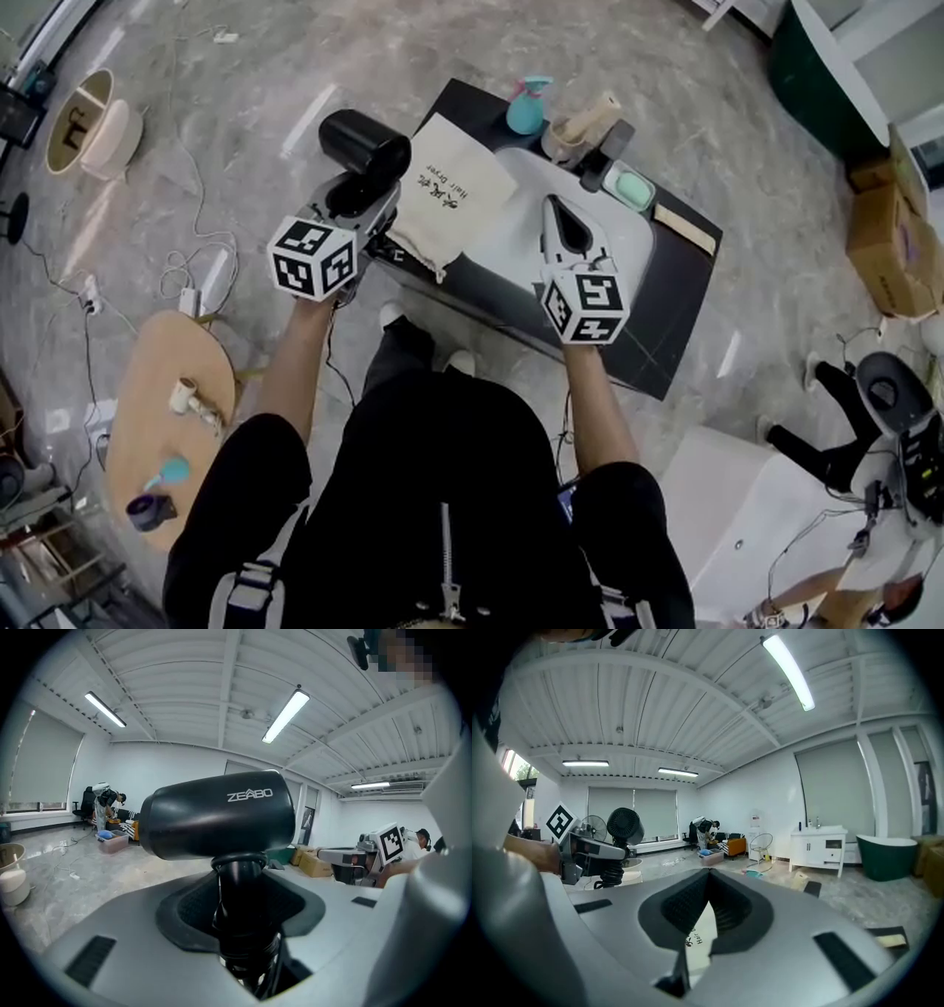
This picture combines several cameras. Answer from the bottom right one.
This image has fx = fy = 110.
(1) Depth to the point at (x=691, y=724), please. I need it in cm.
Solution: 166.4 cm.
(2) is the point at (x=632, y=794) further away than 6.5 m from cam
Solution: No.
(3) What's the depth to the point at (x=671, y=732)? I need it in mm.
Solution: 1784 mm.
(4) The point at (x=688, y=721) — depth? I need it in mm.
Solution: 1589 mm.
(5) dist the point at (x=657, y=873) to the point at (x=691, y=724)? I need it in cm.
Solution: 309.1 cm.
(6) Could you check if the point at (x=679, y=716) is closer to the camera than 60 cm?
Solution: No.
